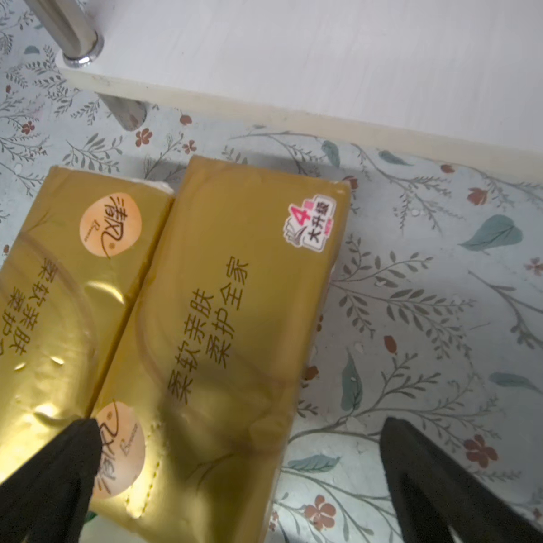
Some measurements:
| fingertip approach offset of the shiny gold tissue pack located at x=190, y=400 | 2.2 cm |
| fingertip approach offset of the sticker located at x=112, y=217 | 8.4 cm |
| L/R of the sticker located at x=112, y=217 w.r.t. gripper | left |
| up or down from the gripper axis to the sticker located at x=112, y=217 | up |
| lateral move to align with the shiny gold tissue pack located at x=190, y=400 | left: 2.0 cm |
